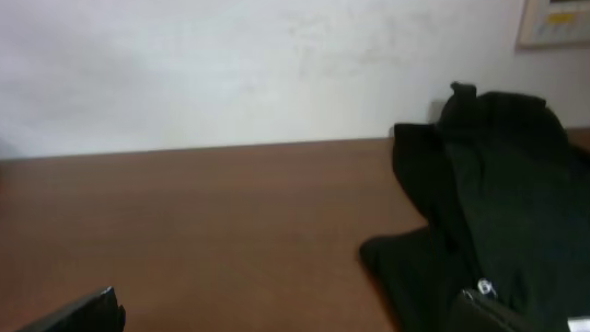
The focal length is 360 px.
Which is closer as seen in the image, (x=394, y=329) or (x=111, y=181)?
(x=394, y=329)

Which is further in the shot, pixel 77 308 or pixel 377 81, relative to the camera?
pixel 377 81

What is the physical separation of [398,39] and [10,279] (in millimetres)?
585

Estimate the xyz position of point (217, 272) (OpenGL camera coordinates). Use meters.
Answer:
(-0.078, -0.106, -0.350)

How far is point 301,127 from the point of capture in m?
0.616

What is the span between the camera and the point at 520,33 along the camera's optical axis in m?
0.539

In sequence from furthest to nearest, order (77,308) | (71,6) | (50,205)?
(71,6)
(50,205)
(77,308)

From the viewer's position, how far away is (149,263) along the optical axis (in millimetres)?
368

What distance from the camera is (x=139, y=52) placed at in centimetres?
55.7

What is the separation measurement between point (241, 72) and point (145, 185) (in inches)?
9.08

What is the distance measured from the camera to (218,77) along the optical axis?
1.887 ft

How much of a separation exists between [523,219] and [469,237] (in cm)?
6.7

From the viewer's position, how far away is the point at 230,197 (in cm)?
47.5

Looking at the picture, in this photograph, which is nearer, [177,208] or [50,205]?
[177,208]

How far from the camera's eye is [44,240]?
1.367 ft

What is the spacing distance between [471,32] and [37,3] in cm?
65.3

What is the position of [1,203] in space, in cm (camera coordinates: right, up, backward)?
(-43.1, -5.5, -50.3)

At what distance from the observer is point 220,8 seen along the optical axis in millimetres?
527

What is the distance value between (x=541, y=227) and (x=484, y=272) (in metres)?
0.093

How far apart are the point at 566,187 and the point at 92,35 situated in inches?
26.73

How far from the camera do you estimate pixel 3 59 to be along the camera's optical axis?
564 millimetres

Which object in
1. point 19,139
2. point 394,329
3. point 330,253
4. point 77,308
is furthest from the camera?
point 19,139

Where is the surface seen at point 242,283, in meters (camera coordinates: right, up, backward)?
(-0.050, -0.112, -0.336)
